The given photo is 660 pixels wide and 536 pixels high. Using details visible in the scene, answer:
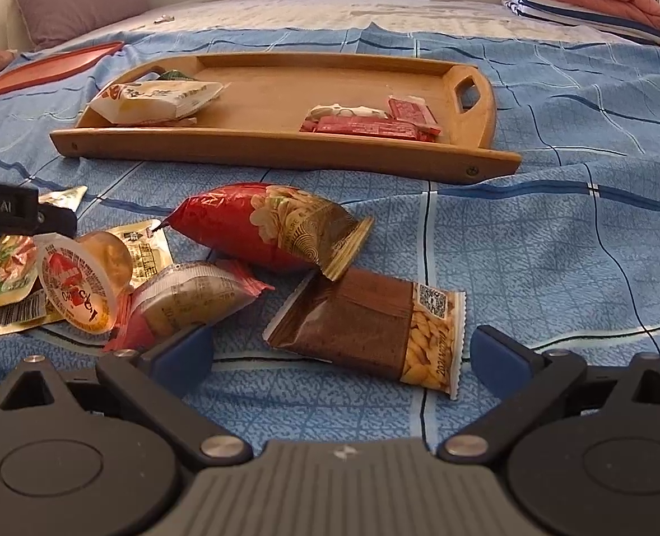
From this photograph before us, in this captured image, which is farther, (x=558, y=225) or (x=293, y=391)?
(x=558, y=225)

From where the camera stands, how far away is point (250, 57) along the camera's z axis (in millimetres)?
453

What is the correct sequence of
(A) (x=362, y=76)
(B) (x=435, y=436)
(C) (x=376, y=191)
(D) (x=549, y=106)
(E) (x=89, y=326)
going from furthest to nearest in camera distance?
(A) (x=362, y=76), (D) (x=549, y=106), (C) (x=376, y=191), (E) (x=89, y=326), (B) (x=435, y=436)

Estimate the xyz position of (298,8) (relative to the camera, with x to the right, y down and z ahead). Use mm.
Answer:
(-95, -721, 1007)

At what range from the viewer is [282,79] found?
408 millimetres

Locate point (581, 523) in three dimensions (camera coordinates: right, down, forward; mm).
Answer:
(31, 33, 38)

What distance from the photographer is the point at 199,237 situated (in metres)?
0.180

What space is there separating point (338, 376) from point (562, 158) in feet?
0.808

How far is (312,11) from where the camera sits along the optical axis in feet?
3.079

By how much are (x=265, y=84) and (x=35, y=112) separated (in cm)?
31.3

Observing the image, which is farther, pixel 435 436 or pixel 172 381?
pixel 435 436

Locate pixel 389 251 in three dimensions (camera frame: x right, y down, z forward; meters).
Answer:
(0.029, -0.008, 0.203)

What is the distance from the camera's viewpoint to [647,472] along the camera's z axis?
42 millimetres

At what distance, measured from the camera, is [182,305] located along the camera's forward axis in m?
0.150

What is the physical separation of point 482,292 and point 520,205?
0.067 meters

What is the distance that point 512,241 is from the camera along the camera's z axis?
20.3cm

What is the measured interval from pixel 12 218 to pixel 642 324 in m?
0.278

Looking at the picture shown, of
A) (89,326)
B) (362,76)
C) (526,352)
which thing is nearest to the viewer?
(526,352)

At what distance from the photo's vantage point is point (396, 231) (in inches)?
8.14

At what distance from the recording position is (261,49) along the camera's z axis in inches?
20.96

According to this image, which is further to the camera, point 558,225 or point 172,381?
point 558,225

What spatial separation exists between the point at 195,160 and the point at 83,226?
9.5 cm

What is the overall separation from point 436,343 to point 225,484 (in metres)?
0.114
